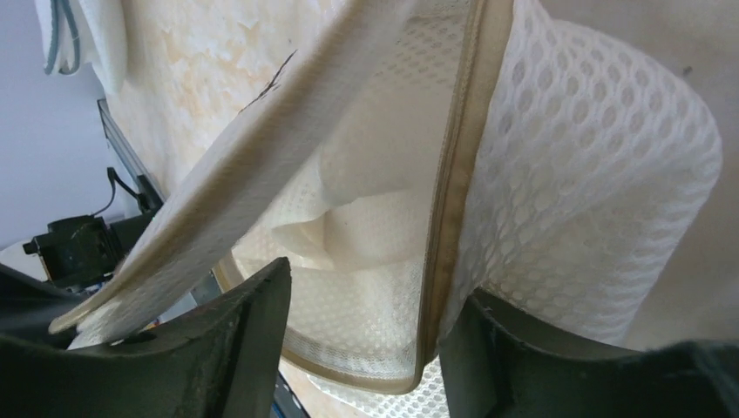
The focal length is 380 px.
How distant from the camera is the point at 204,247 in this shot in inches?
3.49

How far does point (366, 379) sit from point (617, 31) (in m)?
0.13

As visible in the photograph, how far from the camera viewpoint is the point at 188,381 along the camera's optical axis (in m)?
0.06

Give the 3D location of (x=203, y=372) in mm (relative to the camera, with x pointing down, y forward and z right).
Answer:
(29, 67, -30)

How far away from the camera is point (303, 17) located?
0.18 meters

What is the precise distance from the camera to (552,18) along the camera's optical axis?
0.10m

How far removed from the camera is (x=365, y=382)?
0.14m

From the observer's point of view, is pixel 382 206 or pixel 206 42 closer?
pixel 382 206

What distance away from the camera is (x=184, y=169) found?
40.9cm

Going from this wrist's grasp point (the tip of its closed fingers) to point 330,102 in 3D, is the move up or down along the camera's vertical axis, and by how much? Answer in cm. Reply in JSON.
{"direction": "up", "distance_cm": 4.8}

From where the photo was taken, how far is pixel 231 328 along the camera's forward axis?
8.1 centimetres

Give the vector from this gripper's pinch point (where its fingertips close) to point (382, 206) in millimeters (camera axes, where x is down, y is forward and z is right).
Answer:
(-23, 19, 9)

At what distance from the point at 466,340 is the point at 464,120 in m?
0.05

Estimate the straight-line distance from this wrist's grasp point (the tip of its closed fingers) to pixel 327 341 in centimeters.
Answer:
3.5

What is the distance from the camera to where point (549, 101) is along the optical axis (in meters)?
0.08

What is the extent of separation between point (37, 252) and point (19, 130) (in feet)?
1.07

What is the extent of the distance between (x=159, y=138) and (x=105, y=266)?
0.18 m

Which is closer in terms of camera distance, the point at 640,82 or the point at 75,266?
the point at 640,82

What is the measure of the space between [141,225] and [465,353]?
1.747 feet

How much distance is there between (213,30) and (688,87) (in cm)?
26.6

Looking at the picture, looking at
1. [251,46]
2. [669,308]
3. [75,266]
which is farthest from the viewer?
[75,266]

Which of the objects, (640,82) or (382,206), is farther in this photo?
(382,206)

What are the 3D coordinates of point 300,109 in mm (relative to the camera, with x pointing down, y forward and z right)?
(-24, 89, -16)

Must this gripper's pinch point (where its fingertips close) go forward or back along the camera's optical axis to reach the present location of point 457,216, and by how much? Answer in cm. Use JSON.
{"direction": "back", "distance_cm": 5.9}

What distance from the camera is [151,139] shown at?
0.48 meters

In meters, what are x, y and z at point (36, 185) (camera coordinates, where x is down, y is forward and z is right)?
(-0.048, 0.676, -0.606)

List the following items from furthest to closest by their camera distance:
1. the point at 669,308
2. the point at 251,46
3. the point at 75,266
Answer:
the point at 75,266
the point at 251,46
the point at 669,308
